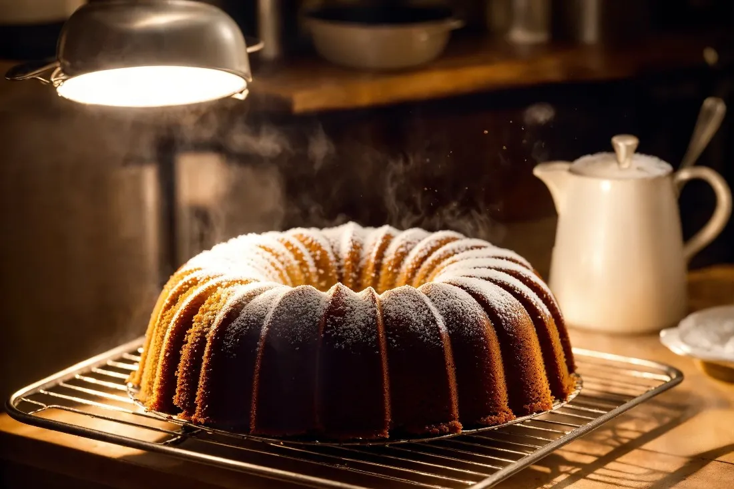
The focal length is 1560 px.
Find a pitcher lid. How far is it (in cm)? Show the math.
Pixel: (621, 162)
Endpoints: (571, 165), (668, 163)
Span in pixels = √((668 − 571)² + (165 − 163)²) = 97 px
True span ≈ 6.9 cm
Distance = focal length × true span / span in pixels = 1560 × 6.9 / 97 = 111.0 cm
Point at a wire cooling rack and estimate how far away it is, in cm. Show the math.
Pixel: (324, 463)
Endpoints: (6, 407), (679, 381)
Span in pixels = √((679 − 6)² + (407 − 381)²) = 674 px
True span ≈ 38.9 cm
Distance = focal length × true span / span in pixels = 1560 × 38.9 / 674 = 90.0 cm
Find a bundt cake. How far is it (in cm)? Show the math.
Pixel: (353, 336)
Endpoints: (145, 343), (566, 333)
Span in pixels = √((566 − 145)² + (343 − 333)²) = 421 px
True span ≈ 24.5 cm
Distance = focal length × true span / span in pixels = 1560 × 24.5 / 421 = 90.8 cm
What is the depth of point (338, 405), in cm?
87.7
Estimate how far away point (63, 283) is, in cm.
158.9
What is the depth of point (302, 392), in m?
0.880
